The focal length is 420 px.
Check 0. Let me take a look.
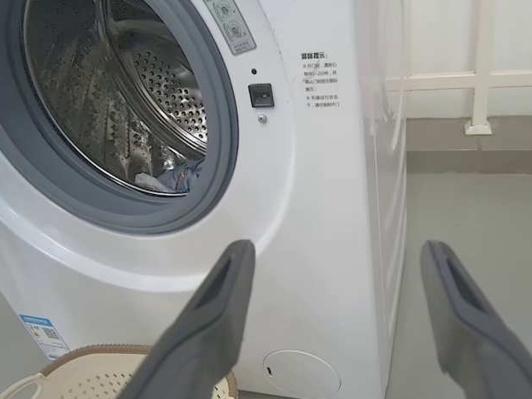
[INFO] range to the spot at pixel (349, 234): 39.6 centimetres
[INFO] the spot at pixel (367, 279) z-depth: 41.8 centimetres
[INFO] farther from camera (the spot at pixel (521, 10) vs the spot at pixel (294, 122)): the spot at pixel (521, 10)
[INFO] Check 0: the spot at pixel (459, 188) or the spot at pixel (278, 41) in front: the spot at pixel (278, 41)
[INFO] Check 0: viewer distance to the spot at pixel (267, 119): 38.4 centimetres
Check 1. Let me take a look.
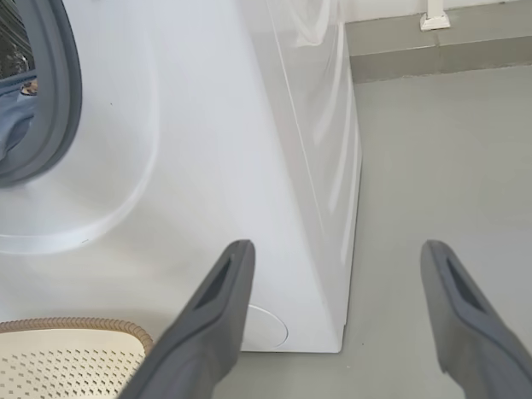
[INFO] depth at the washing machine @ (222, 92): 26.9 centimetres
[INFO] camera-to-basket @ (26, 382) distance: 53.4 centimetres
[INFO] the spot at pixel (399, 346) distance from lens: 46.6 centimetres
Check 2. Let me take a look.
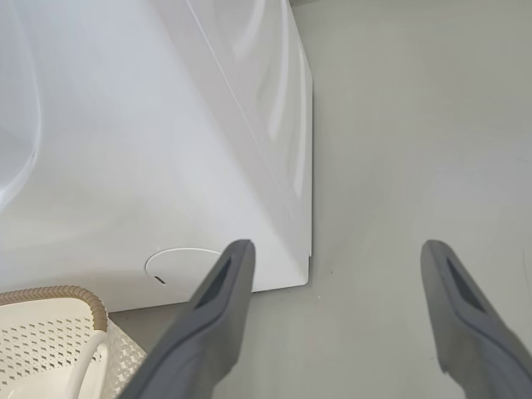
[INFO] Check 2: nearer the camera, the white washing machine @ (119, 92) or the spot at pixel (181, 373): the spot at pixel (181, 373)
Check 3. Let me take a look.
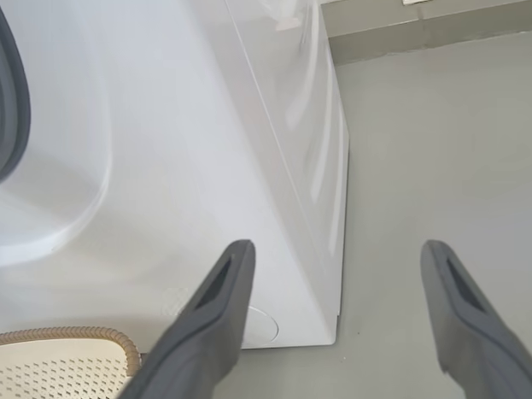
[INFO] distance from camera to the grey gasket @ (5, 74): 28.8 centimetres
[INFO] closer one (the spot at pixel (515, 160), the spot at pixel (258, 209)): the spot at pixel (258, 209)
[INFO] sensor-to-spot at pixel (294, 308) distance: 40.5 centimetres
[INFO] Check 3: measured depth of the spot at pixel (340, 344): 46.5 centimetres
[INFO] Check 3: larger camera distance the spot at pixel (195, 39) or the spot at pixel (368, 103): the spot at pixel (368, 103)
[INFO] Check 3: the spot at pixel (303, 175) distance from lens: 38.9 centimetres
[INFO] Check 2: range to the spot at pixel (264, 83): 40.8 centimetres
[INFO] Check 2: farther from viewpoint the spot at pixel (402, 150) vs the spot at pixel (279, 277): the spot at pixel (402, 150)
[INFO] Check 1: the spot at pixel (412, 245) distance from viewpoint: 56.3 centimetres
